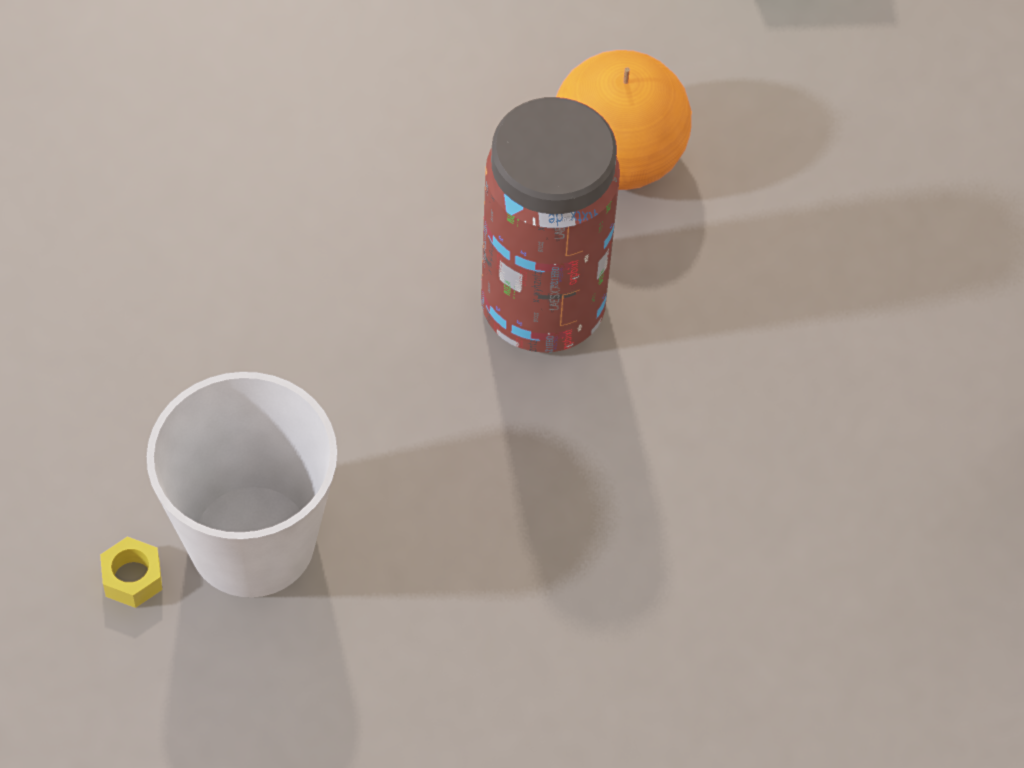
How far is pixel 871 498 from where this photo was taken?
50.94 inches

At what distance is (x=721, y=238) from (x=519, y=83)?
134mm

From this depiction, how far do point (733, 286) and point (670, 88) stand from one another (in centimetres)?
10.0

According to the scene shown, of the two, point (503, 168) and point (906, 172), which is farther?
point (906, 172)

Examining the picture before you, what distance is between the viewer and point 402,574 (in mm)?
1268

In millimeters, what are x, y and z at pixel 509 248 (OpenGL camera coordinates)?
(-1, 61, -1254)

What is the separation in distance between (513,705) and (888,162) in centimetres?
34.9

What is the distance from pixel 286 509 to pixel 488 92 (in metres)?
0.256

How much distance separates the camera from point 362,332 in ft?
4.366

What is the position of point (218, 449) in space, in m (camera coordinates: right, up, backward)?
(-0.132, -0.029, -1.255)

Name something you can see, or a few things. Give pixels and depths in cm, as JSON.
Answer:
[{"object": "jar", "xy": [548, 224], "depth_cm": 122.7}, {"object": "nut", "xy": [125, 556], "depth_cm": 126.1}]

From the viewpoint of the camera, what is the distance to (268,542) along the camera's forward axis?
1.193 m

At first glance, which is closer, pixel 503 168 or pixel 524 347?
pixel 503 168

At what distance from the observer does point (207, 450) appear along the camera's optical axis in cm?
125.1

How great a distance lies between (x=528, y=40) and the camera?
141.9 centimetres

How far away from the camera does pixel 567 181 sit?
3.987 feet

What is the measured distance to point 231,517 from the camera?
50.21 inches
